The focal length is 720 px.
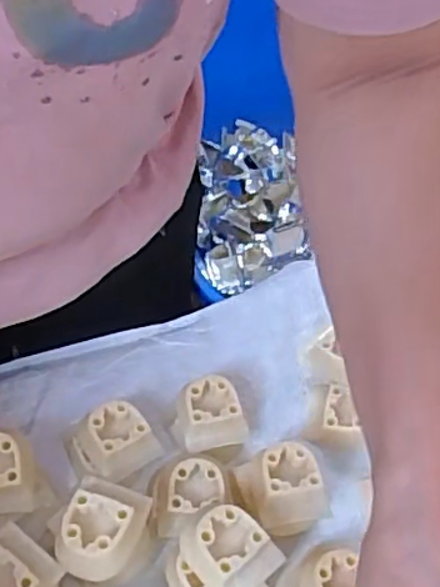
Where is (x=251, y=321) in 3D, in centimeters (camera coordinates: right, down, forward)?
(2.1, 1.9, 47.8)

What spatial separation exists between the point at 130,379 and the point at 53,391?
0.048 metres

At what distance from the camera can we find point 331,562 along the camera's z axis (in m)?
0.365

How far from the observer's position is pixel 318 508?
1.253ft

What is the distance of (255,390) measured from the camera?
0.452m

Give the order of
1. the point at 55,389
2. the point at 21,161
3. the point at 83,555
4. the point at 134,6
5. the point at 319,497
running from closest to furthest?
the point at 134,6 → the point at 21,161 → the point at 83,555 → the point at 319,497 → the point at 55,389

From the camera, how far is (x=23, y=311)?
1.424ft

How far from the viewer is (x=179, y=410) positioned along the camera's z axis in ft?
1.392

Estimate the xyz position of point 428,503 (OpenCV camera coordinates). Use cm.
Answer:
(7.3, 7.4, 25.1)

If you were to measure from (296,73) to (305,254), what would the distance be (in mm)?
309

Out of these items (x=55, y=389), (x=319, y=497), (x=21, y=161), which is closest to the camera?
(x=21, y=161)

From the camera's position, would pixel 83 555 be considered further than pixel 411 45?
Yes

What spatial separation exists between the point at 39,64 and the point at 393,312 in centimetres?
15.7

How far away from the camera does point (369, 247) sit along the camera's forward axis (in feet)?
0.958

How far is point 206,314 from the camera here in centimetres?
48.6

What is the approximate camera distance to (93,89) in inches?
10.60

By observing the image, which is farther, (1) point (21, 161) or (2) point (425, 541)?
(1) point (21, 161)

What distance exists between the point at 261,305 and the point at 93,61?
25.9 cm

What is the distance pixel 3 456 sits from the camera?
1.228 feet

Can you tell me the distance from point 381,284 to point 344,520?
7.27 inches

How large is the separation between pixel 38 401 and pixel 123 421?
64 mm

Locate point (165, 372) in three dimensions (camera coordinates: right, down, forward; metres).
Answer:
(-0.035, 0.051, 0.459)

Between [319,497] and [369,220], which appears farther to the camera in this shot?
[319,497]
